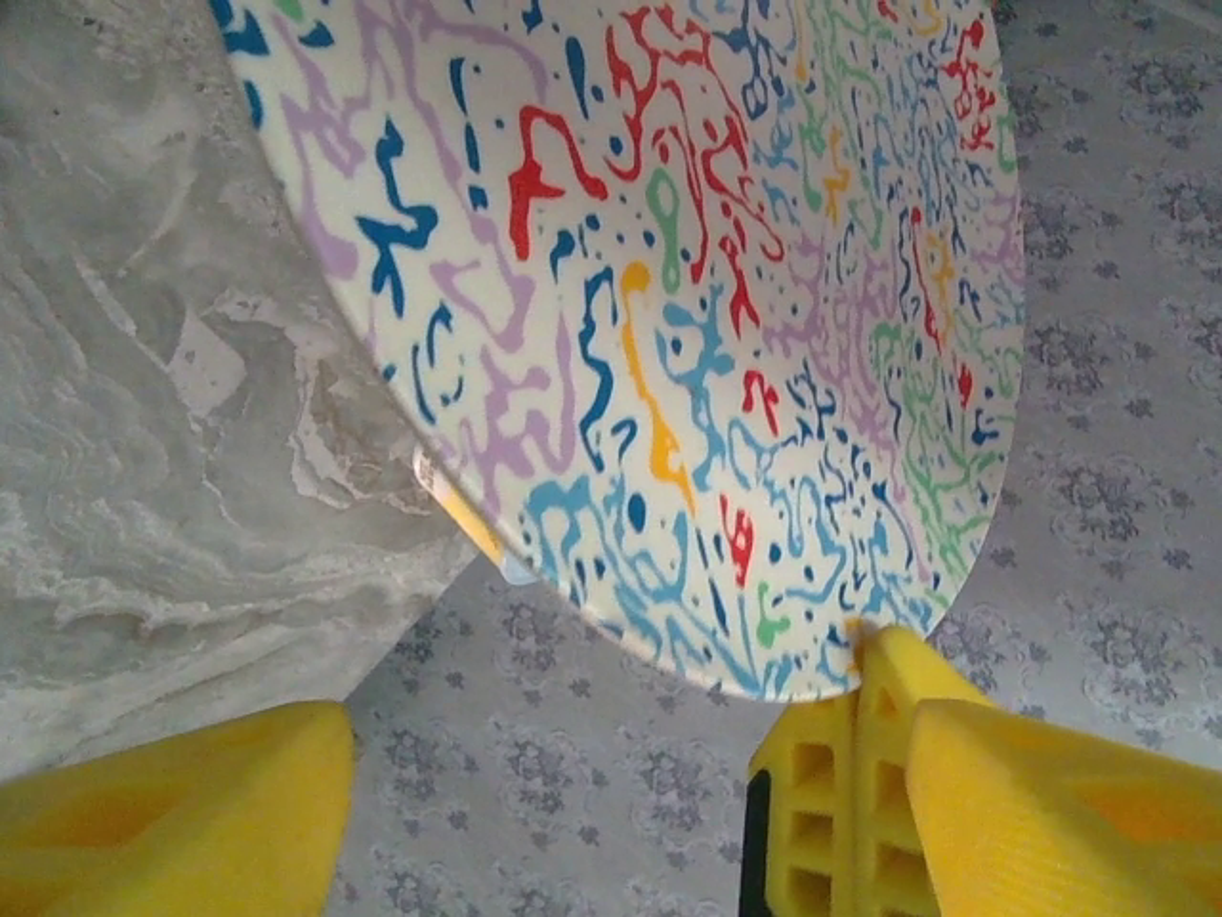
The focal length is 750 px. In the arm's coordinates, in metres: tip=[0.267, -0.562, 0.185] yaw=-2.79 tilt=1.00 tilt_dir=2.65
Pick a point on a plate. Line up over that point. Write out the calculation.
Plate: pixel (673, 266)
Spot straight below the gripper: (34, 123)
Error right in the image ≈ 0.057 m
Error up in the image ≈ 0.002 m
Image right, in the arm's axes = (cos(yaw), sin(yaw)) = (cos(-2.79), sin(-2.79)) = (-0.939, -0.344)
Image up, in the arm's axes = (-sin(yaw), cos(yaw)) = (0.344, -0.939)
Move = error right × image right + error up × image up = 0.057 × (-0.939, -0.344) + 0.002 × (0.344, -0.939) = (-0.053, -0.021) m
Target = tip + move = (0.267, -0.562) + (-0.053, -0.021) = (0.214, -0.583) m
Length of the move = √((-0.053)² + (-0.021)²) = 0.057 m
Lined up before moving (within 0.02 m)? 0.057 ≥ 0.02, so no
